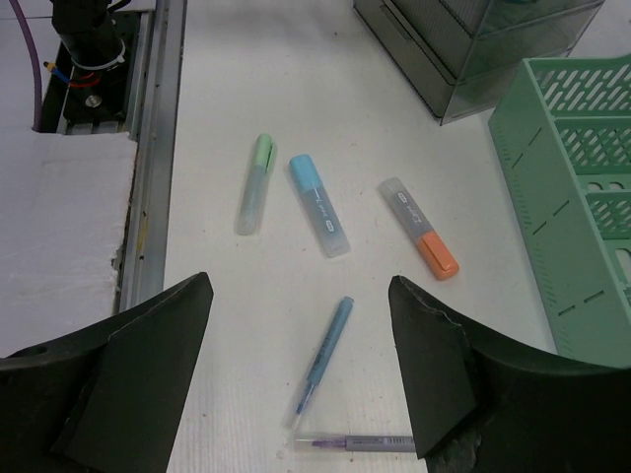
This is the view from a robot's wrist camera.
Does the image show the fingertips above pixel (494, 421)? Yes.
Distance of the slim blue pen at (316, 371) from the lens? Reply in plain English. From the viewpoint of this photo, the slim blue pen at (316, 371) is 12.6 inches away.
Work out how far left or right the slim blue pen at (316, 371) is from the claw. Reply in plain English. To be in line with the slim blue pen at (316, 371), the fingertips should slide 0.3 inches to the right.
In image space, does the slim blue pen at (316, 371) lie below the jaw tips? Yes.
